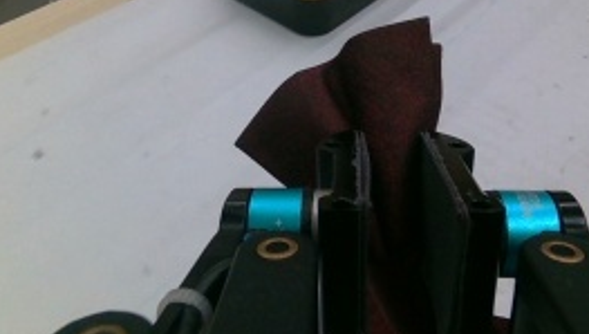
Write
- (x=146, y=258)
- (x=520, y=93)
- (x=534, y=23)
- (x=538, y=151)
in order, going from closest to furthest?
(x=146, y=258) < (x=538, y=151) < (x=520, y=93) < (x=534, y=23)

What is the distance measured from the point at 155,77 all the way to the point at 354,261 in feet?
0.86

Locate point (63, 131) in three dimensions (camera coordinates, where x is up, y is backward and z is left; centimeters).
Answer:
(2.1, -28.8, 12.9)

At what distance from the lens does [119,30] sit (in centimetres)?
34.5

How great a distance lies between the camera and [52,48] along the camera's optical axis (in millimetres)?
336

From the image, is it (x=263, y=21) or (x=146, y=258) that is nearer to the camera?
(x=146, y=258)

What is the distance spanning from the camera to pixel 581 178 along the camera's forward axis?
25.0 centimetres

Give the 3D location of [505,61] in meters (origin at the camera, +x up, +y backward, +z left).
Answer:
(0.071, -0.311, -0.141)

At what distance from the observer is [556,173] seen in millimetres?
253

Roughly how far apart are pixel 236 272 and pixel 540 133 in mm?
256

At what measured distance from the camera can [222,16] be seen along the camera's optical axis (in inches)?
13.82

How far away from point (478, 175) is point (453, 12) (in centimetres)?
15.3

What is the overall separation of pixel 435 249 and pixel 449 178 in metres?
0.01

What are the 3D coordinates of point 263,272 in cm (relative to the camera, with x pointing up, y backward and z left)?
(-1.4, -6.7, 0.4)

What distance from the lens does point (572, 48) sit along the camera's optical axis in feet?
1.04

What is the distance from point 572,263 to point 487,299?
17 millimetres

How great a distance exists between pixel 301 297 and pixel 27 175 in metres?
0.25

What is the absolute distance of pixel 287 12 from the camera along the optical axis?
0.33m

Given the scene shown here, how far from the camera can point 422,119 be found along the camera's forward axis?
11.0 centimetres

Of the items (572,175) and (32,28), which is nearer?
(572,175)

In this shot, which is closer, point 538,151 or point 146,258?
point 146,258

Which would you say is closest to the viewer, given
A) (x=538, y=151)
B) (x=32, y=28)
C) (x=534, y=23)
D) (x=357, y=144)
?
(x=357, y=144)

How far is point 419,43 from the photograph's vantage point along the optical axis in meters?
0.11
